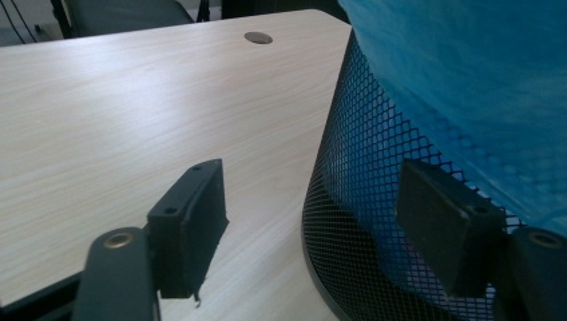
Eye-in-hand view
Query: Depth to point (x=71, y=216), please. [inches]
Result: 8.4 in
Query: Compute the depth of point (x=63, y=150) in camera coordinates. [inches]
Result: 10.0 in
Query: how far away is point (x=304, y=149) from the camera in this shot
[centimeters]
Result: 31.4 cm
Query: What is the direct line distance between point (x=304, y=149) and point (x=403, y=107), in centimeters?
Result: 20.1 cm
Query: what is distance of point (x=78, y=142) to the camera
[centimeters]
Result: 26.3 cm
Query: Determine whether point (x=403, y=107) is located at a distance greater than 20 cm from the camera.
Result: no
